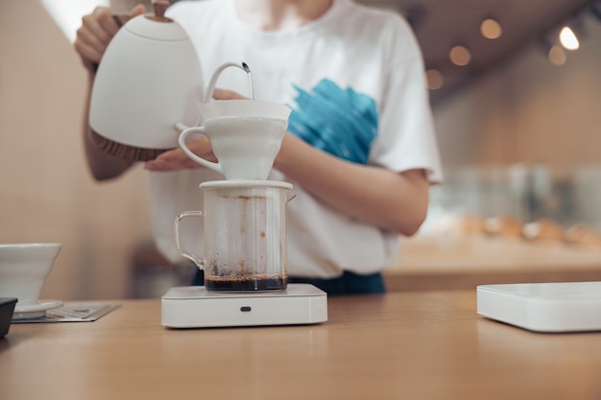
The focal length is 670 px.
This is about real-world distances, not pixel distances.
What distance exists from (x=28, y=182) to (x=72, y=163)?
1.64 ft

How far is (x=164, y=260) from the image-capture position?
11.0 feet

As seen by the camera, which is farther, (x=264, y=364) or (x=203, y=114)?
(x=203, y=114)

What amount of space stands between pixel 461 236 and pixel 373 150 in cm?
289

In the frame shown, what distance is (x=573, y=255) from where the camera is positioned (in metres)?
2.65

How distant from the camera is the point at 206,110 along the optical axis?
67 centimetres

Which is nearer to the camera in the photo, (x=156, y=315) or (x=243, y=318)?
(x=243, y=318)

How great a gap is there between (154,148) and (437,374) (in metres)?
0.51

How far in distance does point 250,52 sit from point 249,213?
1.66 feet

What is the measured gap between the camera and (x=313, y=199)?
106 cm

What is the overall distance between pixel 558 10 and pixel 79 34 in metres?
3.71

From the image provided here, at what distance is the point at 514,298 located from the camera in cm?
61

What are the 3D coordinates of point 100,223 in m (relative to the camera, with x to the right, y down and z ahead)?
(-0.78, 0.09, 2.61)

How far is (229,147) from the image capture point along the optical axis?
25.8 inches

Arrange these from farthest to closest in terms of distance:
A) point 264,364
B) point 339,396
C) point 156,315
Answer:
point 156,315, point 264,364, point 339,396

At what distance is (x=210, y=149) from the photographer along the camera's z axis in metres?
0.76

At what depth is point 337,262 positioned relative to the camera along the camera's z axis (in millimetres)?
1062

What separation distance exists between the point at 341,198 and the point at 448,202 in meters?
3.57

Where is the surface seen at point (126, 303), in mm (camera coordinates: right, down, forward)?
(-249, 148, 959)

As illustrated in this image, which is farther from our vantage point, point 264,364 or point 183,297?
point 183,297

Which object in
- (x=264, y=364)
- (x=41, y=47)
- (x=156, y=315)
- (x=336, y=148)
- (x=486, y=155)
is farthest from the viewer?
(x=486, y=155)

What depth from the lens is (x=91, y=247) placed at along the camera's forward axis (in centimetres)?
243

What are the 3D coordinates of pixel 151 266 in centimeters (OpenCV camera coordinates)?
(-74, 33, 335)
